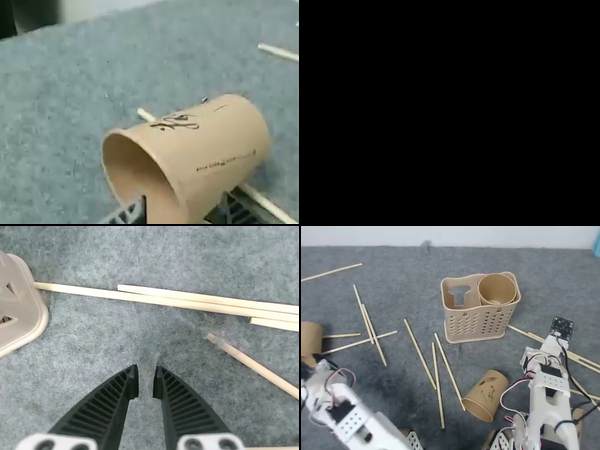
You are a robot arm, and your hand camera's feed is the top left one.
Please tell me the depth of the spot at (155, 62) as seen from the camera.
about 13.0 in
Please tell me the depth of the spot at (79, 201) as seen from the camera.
about 8.6 in
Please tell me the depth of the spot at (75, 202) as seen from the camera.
about 8.6 in
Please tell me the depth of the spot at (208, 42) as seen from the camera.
about 14.3 in
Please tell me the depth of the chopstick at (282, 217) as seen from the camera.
about 8.3 in
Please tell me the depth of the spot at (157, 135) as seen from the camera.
about 7.0 in
